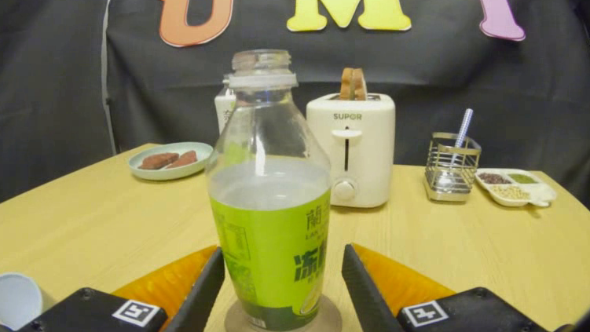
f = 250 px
Seen from the camera, the upright bottle at pixel 269,215 lies at a depth of 11 cm.
Along the depth axis, point 364,180 lies beyond point 236,156 by 23 cm.
The upright bottle at pixel 269,215 and point 276,33 are 64 cm apart.
The distance between the camera and point 182,15 comes out to 62 cm.
The estimated depth of point 425,299 from the camera is 8 cm.
The camera sees point 276,33 at a depth of 59 cm.
